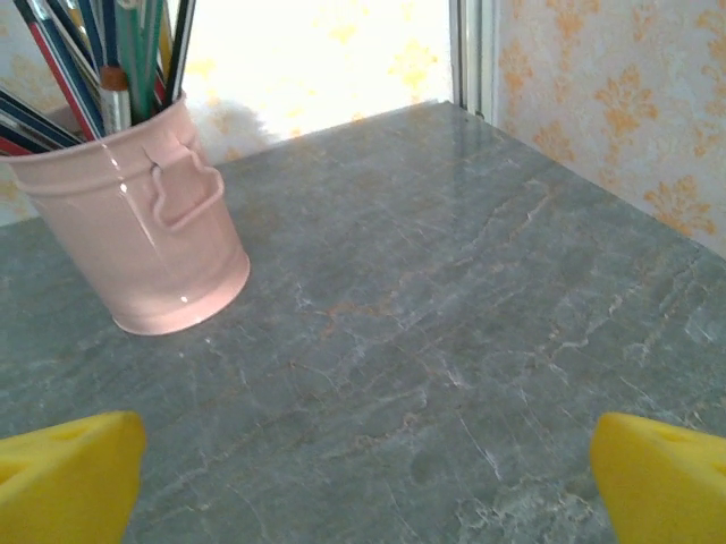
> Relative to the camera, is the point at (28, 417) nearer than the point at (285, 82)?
Yep
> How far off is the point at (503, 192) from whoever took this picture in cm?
32.9
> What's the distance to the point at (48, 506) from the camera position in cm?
6.7
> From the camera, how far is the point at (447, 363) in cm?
21.5
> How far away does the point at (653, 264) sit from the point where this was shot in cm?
24.7
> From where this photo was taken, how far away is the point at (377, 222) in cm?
32.1
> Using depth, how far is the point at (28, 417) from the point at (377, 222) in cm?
23.2
